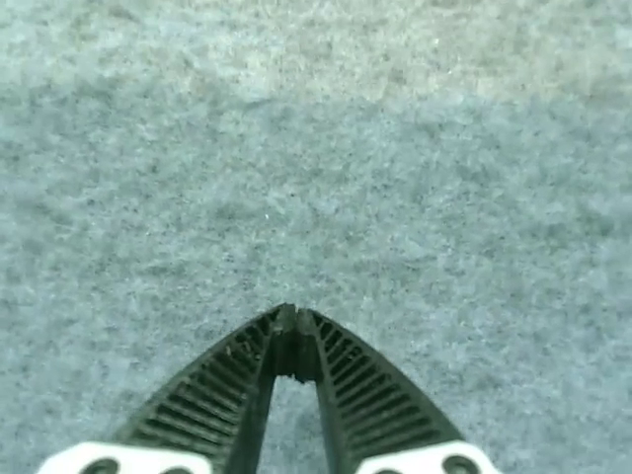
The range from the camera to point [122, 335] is 14.3 cm.
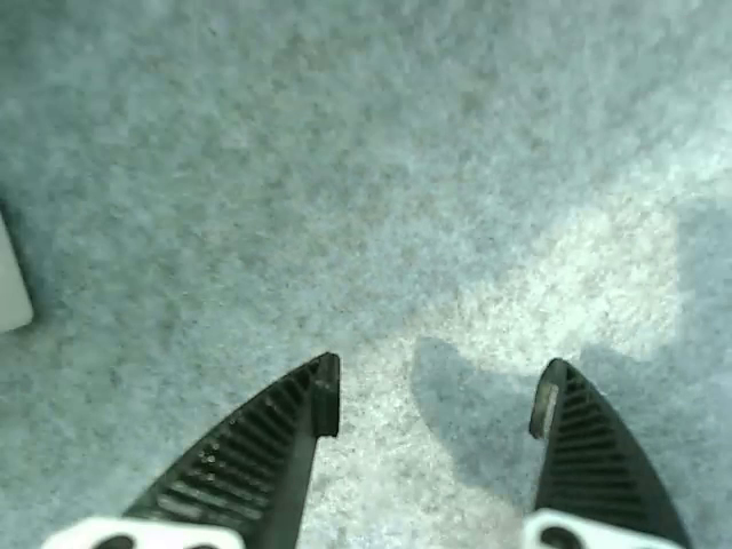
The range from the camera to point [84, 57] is 14.7 cm.
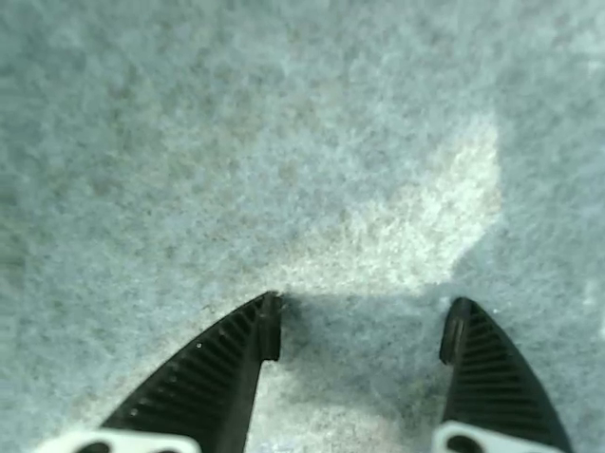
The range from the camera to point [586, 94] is 9.6 cm.
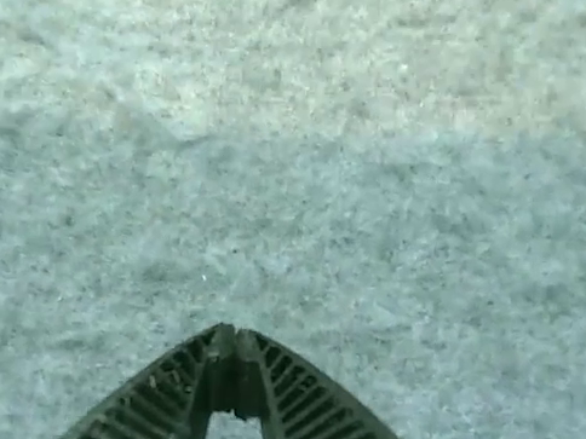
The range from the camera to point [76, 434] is 8.6 cm.
